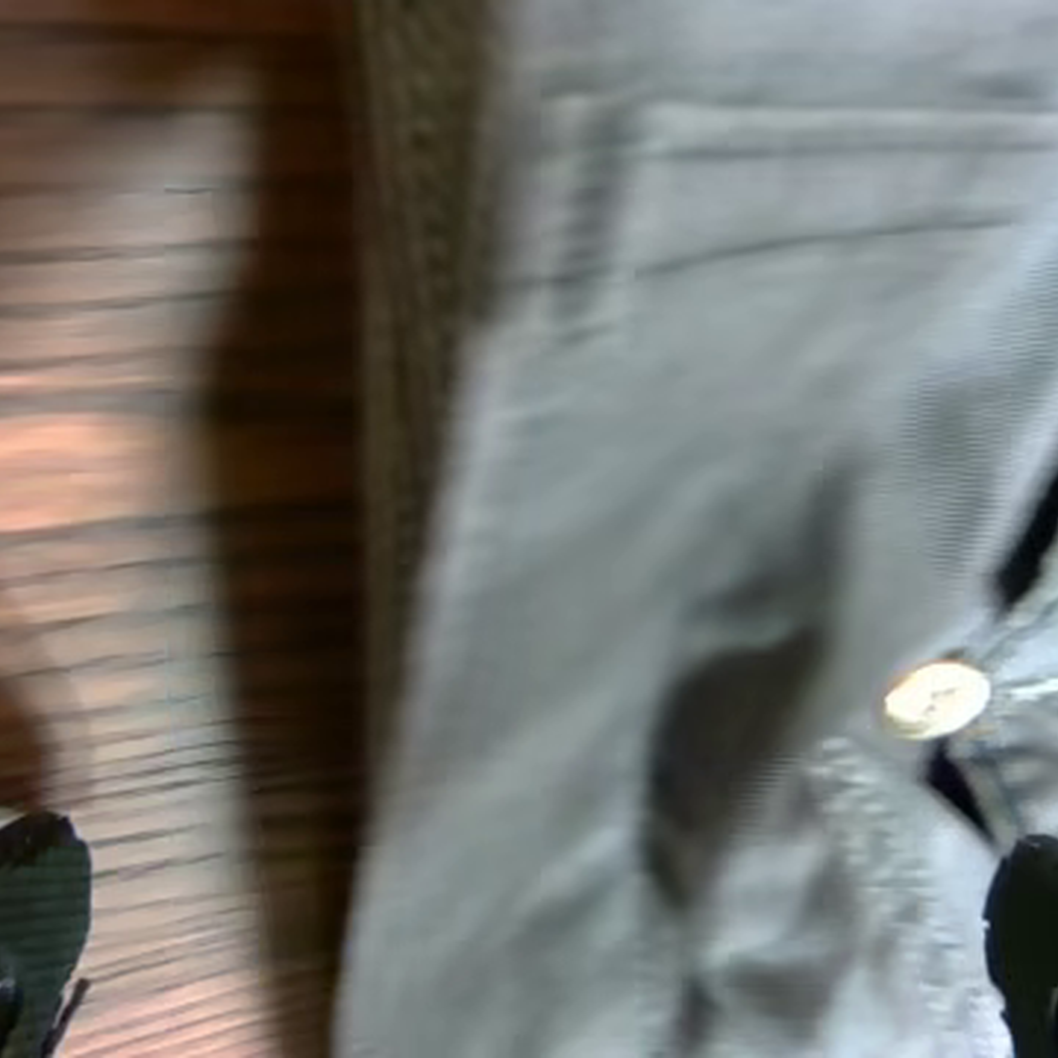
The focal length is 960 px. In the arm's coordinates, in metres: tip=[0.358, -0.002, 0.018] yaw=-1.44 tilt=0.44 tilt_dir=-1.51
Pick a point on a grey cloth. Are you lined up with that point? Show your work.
Grey cloth: at (830, 236)
Where the gripper would land: (470, 759)
Error right in the picture ~ 0.044 m
Error up in the picture ~ 0.055 m
Picture right, in the arm's axes = (cos(yaw), sin(yaw)) = (cos(-1.44), sin(-1.44)) = (0.130, -0.991)
Picture up, in the arm's axes = (-sin(yaw), cos(yaw)) = (0.991, 0.130)
Move = error right * picture right + error up * picture up = 0.044 * (0.130, -0.991) + 0.055 * (0.991, 0.130) = (0.060, -0.036) m
New position = tip + move = (0.358, -0.002) + (0.060, -0.036) = (0.418, -0.038) m
Distance to move = sqrt(0.060**2 + (-0.036)**2) = 0.070 m
Lined up (within 0.02 m)? 0.070 >= 0.02, so no
